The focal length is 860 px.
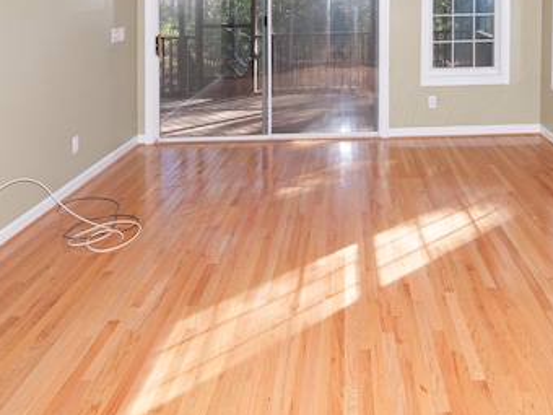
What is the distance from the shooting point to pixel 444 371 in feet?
9.87

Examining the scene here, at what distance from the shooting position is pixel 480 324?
3426mm

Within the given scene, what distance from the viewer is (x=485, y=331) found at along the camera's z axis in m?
3.36

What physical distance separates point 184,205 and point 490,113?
140 inches

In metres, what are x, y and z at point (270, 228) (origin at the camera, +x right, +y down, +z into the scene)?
(-0.03, 0.12, 4.96)

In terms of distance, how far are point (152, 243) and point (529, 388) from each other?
96.2 inches

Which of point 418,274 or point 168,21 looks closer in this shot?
point 418,274

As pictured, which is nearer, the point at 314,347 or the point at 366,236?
the point at 314,347

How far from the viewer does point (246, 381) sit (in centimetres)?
301

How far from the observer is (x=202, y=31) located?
26.0ft

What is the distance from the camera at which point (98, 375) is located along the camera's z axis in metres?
3.11

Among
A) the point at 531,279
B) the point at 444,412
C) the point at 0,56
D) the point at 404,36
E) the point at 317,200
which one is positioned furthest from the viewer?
the point at 404,36

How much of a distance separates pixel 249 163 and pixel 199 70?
1496 millimetres

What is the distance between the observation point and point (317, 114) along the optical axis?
806 cm

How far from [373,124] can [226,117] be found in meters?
1.38

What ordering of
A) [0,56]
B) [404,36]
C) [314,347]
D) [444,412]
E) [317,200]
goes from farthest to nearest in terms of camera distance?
[404,36] → [317,200] → [0,56] → [314,347] → [444,412]

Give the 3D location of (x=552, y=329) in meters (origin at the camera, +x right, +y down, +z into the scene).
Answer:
(1.09, 0.48, 3.33)

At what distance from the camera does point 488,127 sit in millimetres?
7859

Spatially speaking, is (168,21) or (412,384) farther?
(168,21)

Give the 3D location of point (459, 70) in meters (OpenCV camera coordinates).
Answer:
(1.70, -1.27, 7.83)

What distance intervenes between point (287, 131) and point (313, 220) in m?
3.06

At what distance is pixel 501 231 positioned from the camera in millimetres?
4711

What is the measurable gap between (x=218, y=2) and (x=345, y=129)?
1663 millimetres
